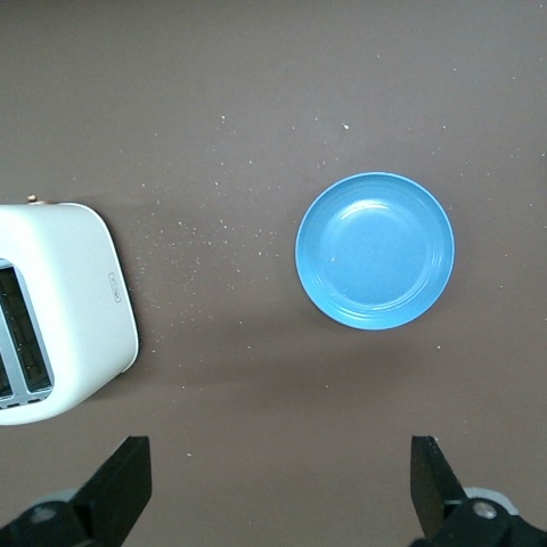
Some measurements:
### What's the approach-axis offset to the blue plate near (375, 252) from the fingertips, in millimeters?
approximately 409 mm

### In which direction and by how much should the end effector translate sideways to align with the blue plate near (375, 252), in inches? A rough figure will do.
4 in right

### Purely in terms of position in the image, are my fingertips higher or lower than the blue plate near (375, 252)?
lower

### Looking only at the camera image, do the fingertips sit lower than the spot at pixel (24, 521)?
no

